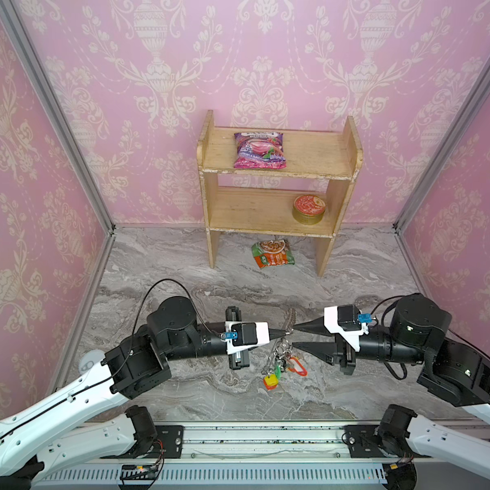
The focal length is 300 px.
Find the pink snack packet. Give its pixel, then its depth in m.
(254, 150), 0.769 m
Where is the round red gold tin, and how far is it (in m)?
(307, 210), 0.930 m
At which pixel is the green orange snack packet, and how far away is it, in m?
(267, 253), 1.122 m
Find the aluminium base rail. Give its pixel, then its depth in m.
(391, 455), 0.713 m
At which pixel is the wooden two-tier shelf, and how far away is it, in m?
(334, 155), 0.806 m
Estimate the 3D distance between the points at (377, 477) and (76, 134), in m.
1.264
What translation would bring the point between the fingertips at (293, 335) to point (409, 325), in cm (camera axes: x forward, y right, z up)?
-11.9, 14.2, 4.6
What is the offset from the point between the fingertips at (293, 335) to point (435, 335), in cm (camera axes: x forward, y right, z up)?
-12.3, 17.5, 3.2
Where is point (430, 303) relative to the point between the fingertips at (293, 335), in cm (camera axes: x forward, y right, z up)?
-10.5, 17.9, 7.4
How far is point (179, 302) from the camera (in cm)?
45.2
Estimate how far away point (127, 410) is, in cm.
66.2
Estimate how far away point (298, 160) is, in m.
0.791
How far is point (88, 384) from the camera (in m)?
0.444
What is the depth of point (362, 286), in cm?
104.9
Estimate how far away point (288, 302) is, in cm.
101.0
